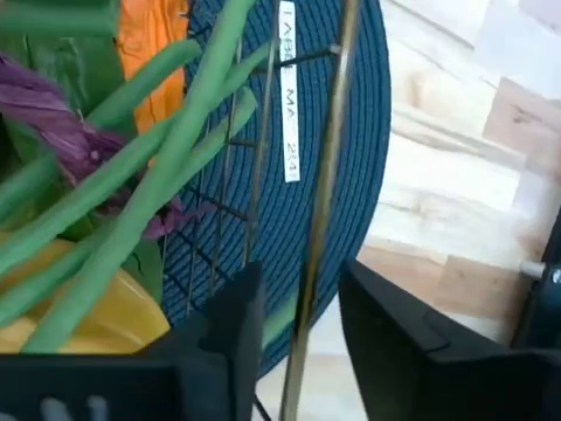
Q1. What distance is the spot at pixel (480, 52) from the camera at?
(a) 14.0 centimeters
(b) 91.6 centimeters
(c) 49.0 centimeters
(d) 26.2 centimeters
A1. d

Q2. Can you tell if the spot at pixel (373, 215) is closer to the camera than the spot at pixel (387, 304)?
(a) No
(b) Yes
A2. a

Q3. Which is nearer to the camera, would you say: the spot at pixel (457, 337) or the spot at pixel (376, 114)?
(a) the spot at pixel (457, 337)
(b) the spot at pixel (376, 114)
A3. a

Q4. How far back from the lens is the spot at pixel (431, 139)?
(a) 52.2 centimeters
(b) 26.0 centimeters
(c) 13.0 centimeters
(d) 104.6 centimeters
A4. b

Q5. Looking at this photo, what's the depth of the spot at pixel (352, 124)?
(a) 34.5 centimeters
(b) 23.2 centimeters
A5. b

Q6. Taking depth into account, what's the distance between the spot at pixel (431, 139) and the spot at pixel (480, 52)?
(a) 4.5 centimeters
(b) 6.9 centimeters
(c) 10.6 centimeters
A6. b

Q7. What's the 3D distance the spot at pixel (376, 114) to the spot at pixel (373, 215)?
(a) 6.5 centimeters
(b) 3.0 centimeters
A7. a

